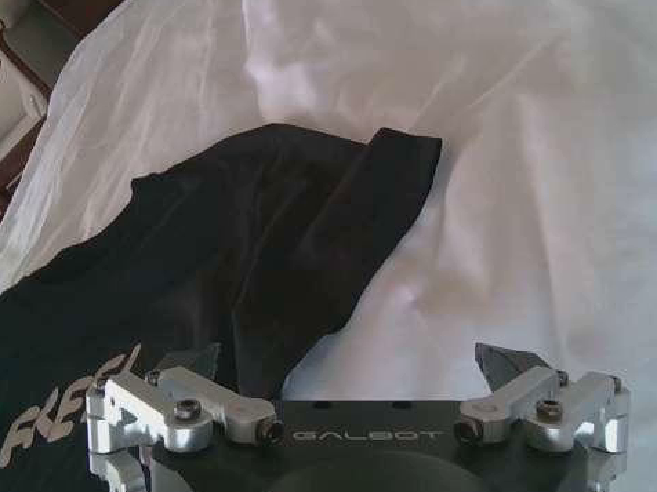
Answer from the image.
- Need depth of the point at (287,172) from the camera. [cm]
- 41.1cm
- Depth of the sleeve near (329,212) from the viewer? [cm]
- 33.8cm
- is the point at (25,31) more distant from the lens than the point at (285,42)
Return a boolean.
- True
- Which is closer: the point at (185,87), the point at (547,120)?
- The point at (547,120)
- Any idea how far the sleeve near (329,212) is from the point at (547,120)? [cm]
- 13.7cm
